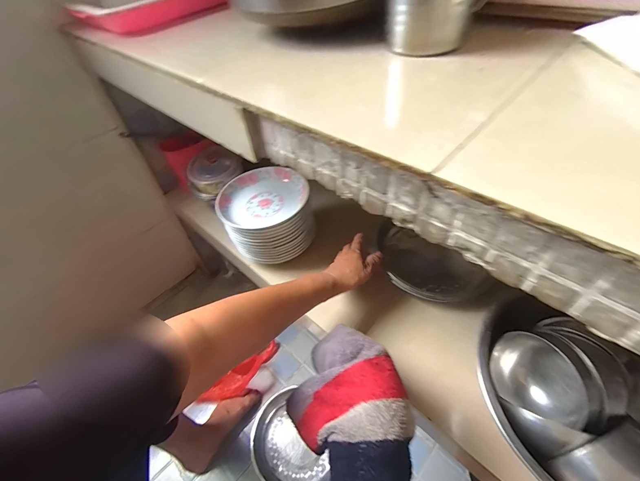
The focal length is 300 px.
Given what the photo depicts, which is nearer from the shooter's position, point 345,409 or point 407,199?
point 407,199

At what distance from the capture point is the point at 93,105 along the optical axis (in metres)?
0.827

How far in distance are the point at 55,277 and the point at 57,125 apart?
484 mm

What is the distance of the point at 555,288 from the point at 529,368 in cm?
27.1

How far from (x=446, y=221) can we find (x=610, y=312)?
0.333ft

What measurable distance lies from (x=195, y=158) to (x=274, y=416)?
27.08 inches

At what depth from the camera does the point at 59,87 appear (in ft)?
2.318

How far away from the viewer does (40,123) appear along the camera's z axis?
82.2 centimetres

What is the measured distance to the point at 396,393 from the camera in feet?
0.965

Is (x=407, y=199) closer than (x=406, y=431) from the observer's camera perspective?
Yes

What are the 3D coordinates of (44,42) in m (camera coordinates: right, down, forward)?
(-0.497, -0.356, 0.545)

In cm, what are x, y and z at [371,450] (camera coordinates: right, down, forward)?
(4.5, 18.2, 26.2)

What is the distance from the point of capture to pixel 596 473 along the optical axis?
0.296 metres

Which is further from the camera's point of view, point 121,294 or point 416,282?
point 121,294

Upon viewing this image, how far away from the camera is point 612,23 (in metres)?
0.271

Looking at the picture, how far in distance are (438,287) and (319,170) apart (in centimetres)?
37.7

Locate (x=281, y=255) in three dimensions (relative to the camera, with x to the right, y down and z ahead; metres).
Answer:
(-0.077, 0.030, 0.601)

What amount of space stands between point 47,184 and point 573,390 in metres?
1.211

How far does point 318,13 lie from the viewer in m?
0.334

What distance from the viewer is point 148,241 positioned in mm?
1003

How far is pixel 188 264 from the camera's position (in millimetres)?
1143

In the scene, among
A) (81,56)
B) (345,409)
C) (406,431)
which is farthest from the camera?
(81,56)

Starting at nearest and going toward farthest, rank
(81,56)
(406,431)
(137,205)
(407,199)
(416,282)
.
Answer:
(407,199)
(406,431)
(416,282)
(81,56)
(137,205)
